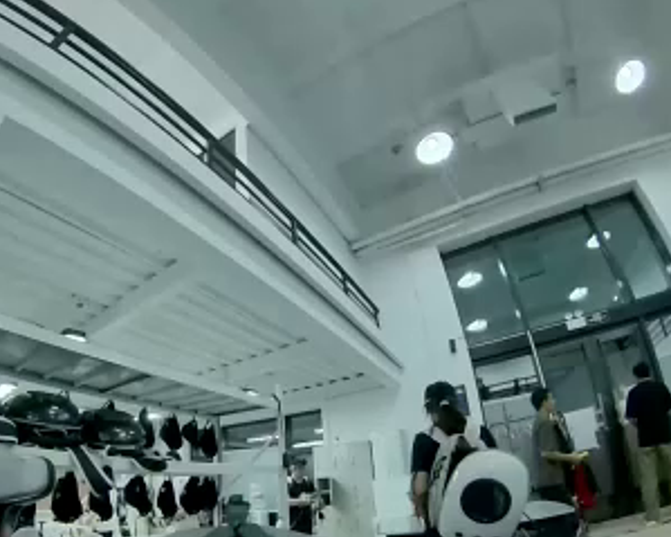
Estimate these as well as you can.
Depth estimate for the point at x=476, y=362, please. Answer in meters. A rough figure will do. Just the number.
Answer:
4.93
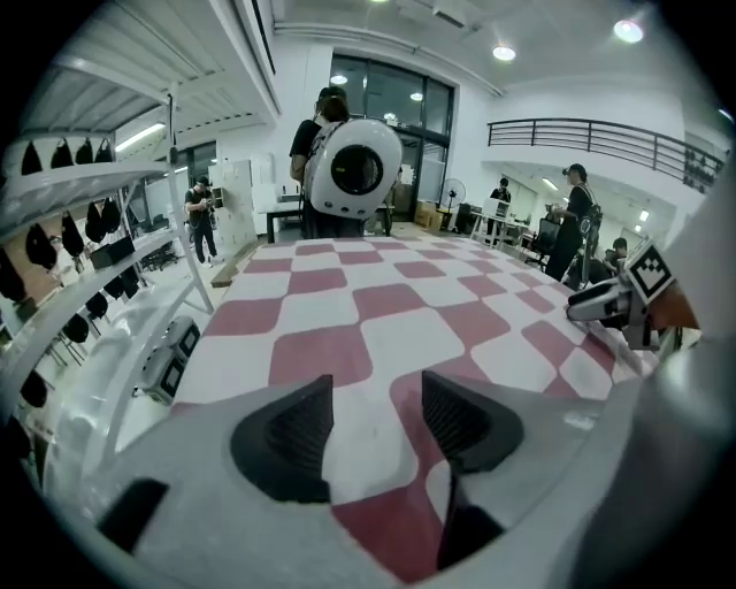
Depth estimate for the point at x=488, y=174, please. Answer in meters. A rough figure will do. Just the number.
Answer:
4.35
